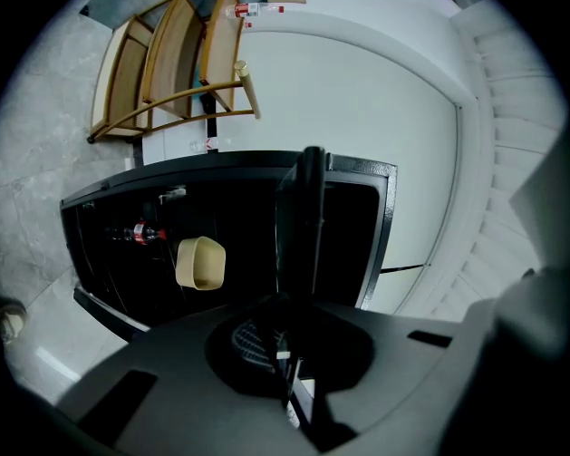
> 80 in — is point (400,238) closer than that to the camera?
Yes
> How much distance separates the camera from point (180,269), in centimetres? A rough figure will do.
The depth is 22 cm.
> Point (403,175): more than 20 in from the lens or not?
Yes
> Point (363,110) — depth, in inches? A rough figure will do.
Roughly 24 in from the viewpoint.
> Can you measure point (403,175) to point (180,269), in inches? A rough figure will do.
I'd say 51 in.
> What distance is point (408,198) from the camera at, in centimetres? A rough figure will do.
Maybe 85 cm.
